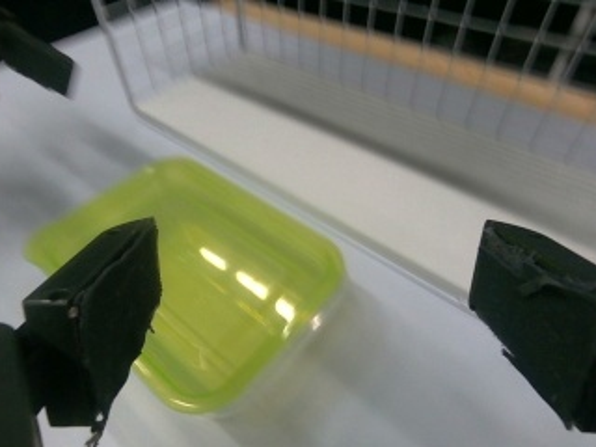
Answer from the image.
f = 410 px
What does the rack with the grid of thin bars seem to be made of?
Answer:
It seems to be made of metal wire.
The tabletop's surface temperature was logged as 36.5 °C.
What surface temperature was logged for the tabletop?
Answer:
The tabletop's surface temperature was logged as 36.5 °C.
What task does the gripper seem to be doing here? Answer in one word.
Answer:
Grasping
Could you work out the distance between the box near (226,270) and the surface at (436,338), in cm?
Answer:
approx 13.3 cm
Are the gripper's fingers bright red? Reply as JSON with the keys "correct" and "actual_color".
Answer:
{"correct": false, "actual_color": "black"}
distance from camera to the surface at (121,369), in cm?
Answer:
Close to 7.5 cm.
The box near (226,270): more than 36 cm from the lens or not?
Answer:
No.
